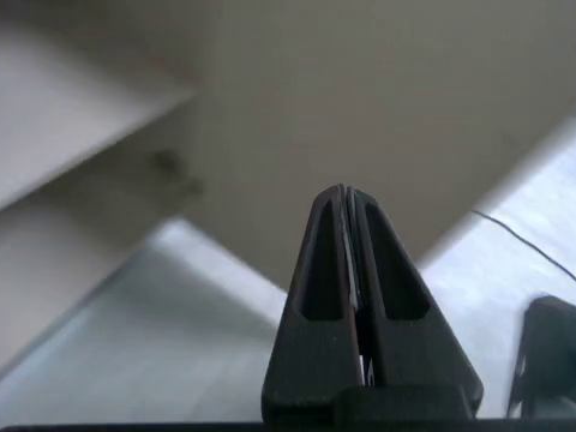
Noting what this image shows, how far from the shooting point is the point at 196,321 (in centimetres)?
76.5

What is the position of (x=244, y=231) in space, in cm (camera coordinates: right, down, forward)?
(-7.4, 2.6, 67.6)

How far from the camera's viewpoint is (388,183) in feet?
1.59

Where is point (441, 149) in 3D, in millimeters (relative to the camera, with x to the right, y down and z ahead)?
(171, -74, 425)

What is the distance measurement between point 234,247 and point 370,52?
0.44 m

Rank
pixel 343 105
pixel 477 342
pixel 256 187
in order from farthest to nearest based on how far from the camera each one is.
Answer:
pixel 477 342, pixel 256 187, pixel 343 105

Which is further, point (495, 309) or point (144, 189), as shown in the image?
point (495, 309)

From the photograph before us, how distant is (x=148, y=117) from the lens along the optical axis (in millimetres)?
478

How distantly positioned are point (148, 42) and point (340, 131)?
0.29m

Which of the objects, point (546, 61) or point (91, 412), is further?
point (91, 412)

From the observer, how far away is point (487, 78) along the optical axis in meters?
0.36

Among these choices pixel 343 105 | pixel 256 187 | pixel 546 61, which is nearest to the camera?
pixel 546 61

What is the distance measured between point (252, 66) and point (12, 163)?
0.872ft

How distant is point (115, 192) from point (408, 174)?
504mm

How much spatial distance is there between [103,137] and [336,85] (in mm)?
261

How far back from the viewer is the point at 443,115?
40.2cm

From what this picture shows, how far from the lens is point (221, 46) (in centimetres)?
47.5

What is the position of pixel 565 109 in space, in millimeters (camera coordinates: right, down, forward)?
(252, -97, 334)

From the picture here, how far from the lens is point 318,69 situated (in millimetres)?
436

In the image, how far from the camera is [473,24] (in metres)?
0.34

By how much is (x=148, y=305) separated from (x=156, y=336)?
64 millimetres

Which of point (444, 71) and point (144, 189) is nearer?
point (444, 71)

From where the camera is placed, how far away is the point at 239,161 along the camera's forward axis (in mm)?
575
